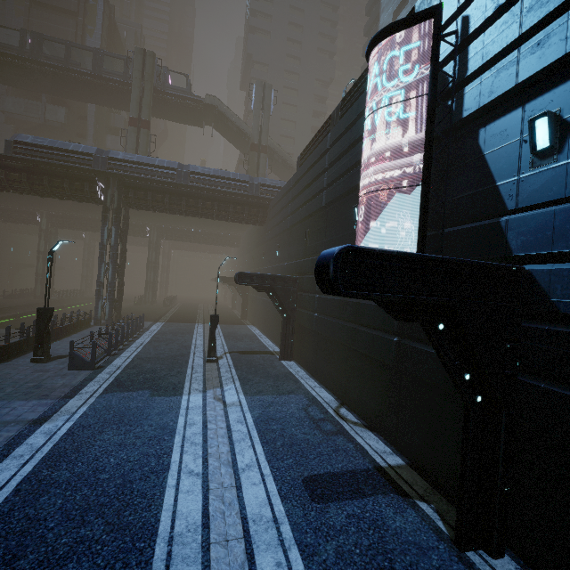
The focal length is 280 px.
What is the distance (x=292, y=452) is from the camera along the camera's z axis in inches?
292

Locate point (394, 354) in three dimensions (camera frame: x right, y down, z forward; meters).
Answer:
(3.10, 1.97, 8.03)

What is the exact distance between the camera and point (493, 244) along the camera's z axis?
5.46 metres

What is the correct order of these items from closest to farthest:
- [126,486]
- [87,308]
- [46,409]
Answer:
[126,486], [46,409], [87,308]

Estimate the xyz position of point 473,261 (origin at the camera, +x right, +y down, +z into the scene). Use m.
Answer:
(3.01, -0.38, 4.55)

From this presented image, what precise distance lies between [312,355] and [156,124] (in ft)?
258

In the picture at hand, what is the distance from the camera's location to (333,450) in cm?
769

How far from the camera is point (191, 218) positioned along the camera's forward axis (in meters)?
36.2

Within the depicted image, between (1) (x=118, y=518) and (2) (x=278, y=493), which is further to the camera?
(2) (x=278, y=493)

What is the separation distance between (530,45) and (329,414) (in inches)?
409

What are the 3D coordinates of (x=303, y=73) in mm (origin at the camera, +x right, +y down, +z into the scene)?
(3423, -39661, 53438)

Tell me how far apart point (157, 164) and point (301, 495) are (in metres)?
24.8

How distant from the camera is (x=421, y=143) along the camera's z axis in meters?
7.57

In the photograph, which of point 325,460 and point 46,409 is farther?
point 46,409

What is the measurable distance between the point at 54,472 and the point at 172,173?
22.3 metres

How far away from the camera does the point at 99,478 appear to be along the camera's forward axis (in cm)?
596

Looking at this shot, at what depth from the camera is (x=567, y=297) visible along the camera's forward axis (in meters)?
4.30

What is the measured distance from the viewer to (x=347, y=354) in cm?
1089

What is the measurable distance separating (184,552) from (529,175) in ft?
28.3

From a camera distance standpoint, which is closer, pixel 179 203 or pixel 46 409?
pixel 46 409

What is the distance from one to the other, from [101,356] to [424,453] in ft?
47.1

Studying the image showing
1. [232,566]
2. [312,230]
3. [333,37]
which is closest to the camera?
[232,566]

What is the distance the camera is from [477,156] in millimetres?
6172
